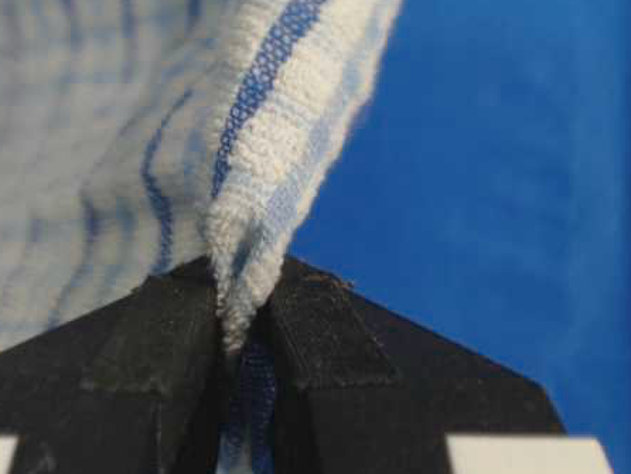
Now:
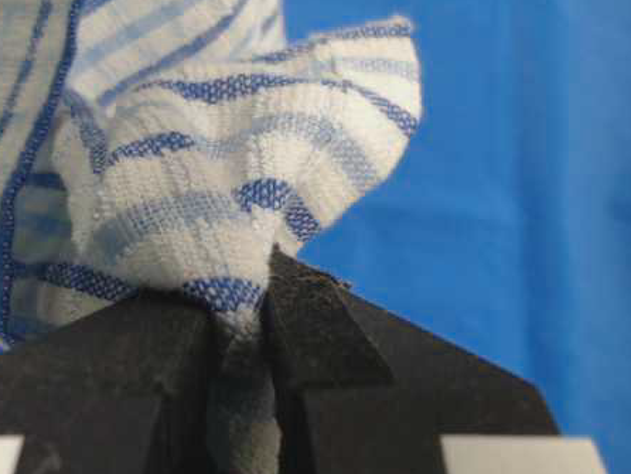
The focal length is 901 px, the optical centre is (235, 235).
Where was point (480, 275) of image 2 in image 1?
out of view
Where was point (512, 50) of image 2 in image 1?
out of view
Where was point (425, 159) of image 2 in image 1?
out of view
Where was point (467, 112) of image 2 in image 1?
out of view
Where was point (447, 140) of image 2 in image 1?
out of view
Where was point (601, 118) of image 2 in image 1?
out of view
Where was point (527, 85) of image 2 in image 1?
out of view
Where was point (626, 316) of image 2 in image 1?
out of view
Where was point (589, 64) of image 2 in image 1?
out of view
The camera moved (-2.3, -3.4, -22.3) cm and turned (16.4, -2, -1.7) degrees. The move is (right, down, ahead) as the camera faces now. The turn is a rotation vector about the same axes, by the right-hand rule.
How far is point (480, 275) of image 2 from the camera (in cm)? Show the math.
In image 1: out of view, so can't triangulate
Depth by eye ≈ 55.1 cm
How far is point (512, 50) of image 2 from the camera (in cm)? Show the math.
In image 1: out of view, so can't triangulate
Depth by eye ≈ 62.1 cm
